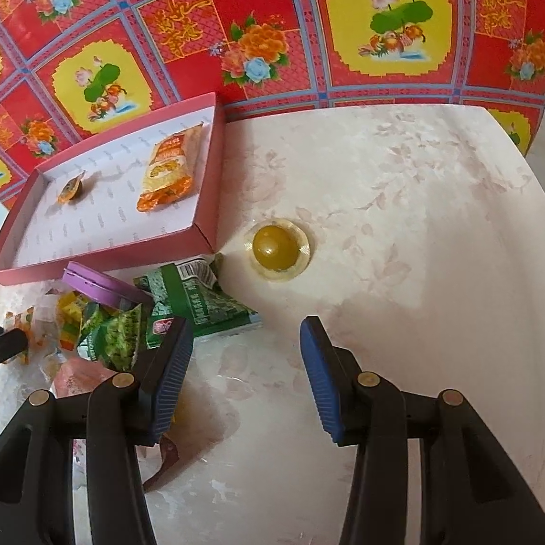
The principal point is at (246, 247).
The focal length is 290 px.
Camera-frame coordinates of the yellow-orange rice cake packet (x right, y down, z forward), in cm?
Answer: (-6.0, -5.3, 21.4)
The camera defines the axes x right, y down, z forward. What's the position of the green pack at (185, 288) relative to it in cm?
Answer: (-3.1, 2.0, 13.9)
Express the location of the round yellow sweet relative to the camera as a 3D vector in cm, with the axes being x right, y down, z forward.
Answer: (1.5, 0.0, 16.5)
